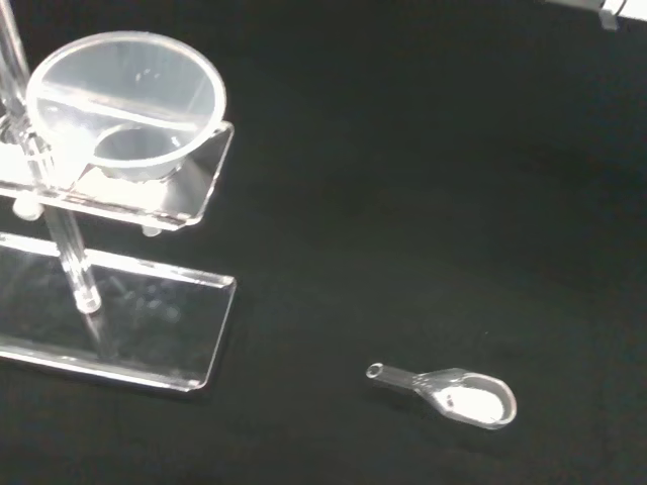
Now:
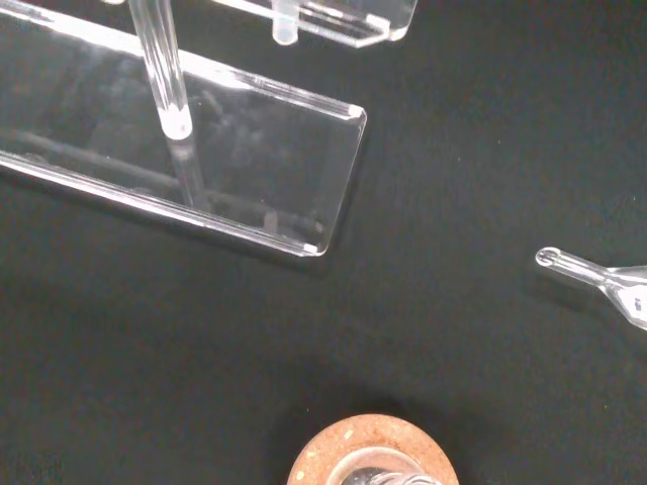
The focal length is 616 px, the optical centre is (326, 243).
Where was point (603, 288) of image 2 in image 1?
[418, 391]
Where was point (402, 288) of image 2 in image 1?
[268, 407]
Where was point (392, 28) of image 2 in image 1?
[195, 219]
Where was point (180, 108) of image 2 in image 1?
[89, 289]
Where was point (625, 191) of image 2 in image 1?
[433, 318]
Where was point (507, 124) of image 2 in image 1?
[343, 279]
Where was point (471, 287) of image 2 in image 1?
[321, 400]
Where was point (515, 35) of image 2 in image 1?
[345, 218]
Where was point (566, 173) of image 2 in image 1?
[388, 309]
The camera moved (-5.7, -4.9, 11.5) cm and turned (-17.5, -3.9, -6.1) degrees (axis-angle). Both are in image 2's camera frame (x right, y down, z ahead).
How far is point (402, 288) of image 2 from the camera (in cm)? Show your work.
Match in image 1: (268, 407)
Lens distortion: small
Without the rotation = (268, 407) rotated by (17.5, 3.9, 6.1) degrees = (305, 211)
Disparity in x = 305 - 402 = -97 px
Pixels from centre = 305 - 326 = -21 px
Depth = (focal length · move right - pixels from centre · move ahead) / disparity = (616 · (-5.7) - (-21) · 11.5) / (-97) = (-3511.2 - (-241.5)) / (-97) = -3269.7 / (-97) = 33.7 cm
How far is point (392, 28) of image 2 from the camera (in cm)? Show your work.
Match in image 1: (195, 219)
Lens distortion: small
Without the rotation = (195, 219) rotated by (17.5, 3.9, 6.1) degrees = (245, 11)
Disparity in x = 245 - 392 = -147 px
Pixels from centre = 245 - 326 = -81 px
Depth = (focal length · move right - pixels from centre · move ahead) / disparity = (616 · (-5.7) - (-81) · 11.5) / (-147) = (-3511.2 - (-931.5)) / (-147) = -2579.7 / (-147) = 17.5 cm
